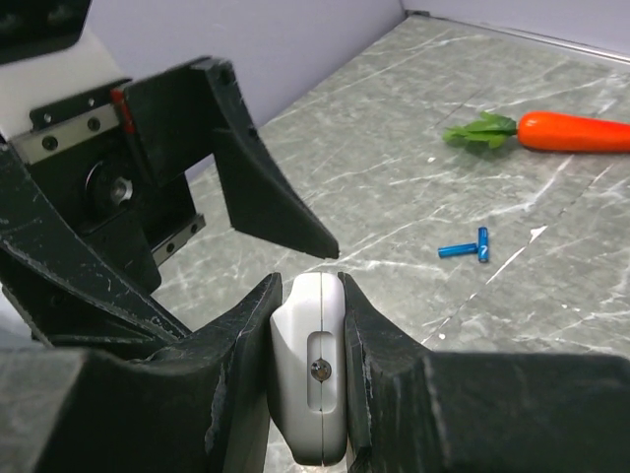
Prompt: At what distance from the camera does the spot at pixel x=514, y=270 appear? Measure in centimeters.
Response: 41.4 centimeters

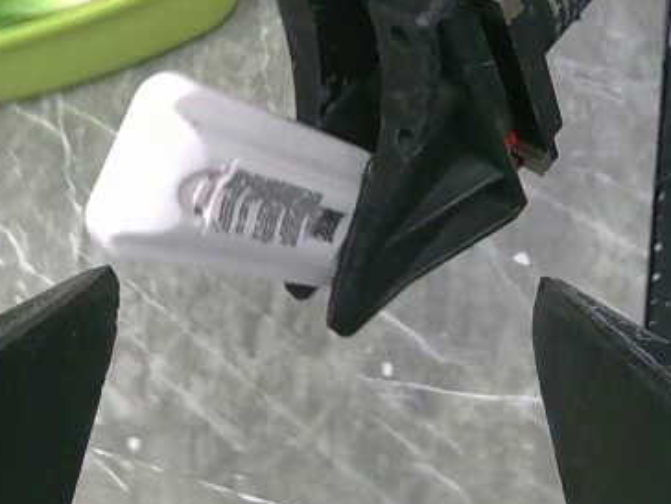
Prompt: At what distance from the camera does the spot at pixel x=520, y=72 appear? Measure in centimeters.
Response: 20.7 centimeters

